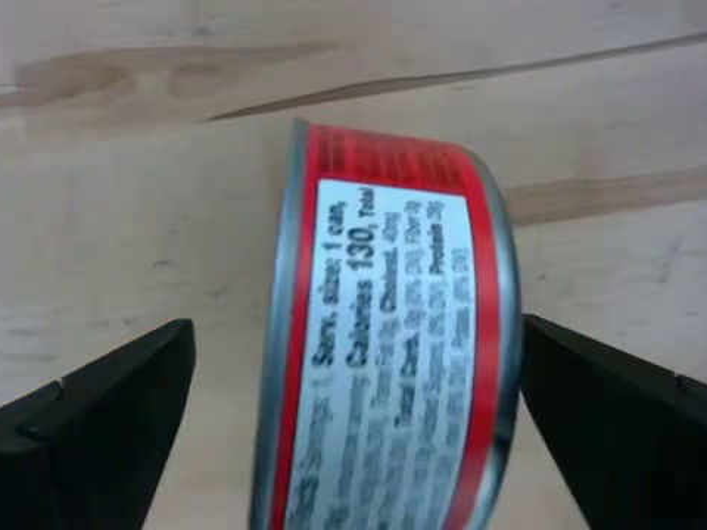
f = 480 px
- what is distance of pixel 11,33 to the camera
Report lengths in cm. Tell me briefly.
- Looking through the camera, pixel 11,33 is about 12.2 cm away.
- Tell me the distance between the camera and pixel 106,424. Report lengths in cm. Answer in a sentence.
- The estimated depth of pixel 106,424 from the camera is 6.8 cm.
- Hey, which is nearer the camera, pixel 517,199 or pixel 102,412? Answer in a sentence.
- Of pixel 517,199 and pixel 102,412, the one in front from the camera's view is pixel 102,412.
- Does pixel 211,183 lie beyond 8 cm of the camera?
- Yep.
